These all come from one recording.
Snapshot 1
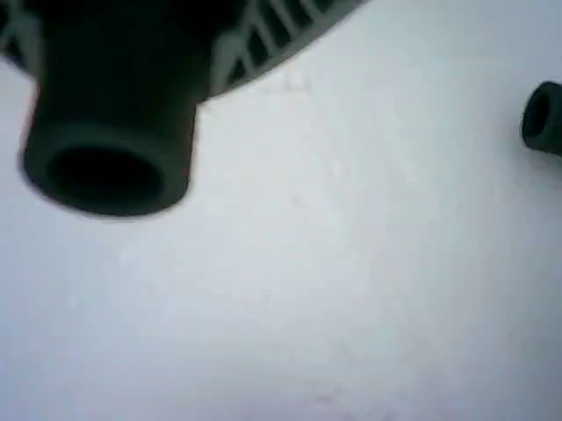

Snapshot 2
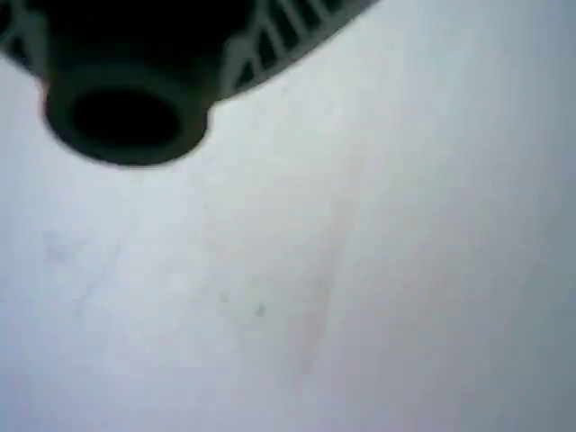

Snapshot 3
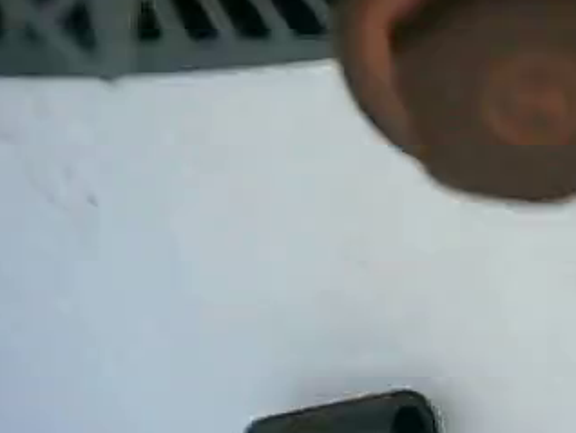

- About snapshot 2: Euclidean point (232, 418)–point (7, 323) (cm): 13.1
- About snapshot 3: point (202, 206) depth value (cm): 28.0
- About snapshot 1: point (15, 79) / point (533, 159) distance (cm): 26.1
